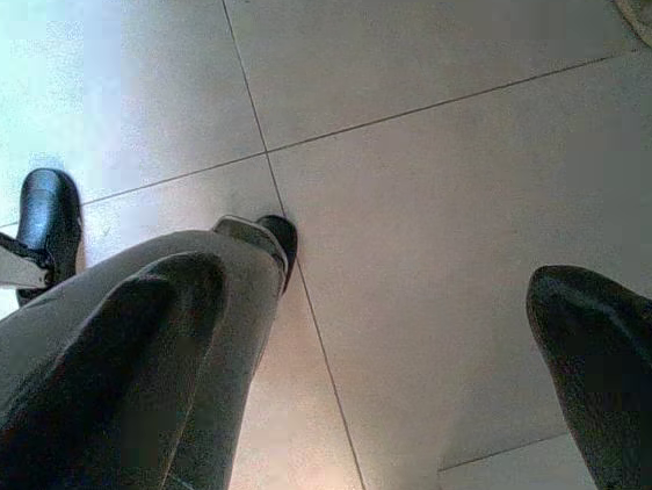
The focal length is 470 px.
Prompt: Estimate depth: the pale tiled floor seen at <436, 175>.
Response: 60.8 cm

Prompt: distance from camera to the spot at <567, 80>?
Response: 60.3 cm

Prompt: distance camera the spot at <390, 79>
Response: 59.7 cm

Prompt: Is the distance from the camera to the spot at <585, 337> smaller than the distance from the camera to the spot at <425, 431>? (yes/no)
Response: Yes

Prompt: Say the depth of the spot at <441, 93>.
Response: 59.9 cm

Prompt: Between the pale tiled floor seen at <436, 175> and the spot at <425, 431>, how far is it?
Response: 34.9 cm

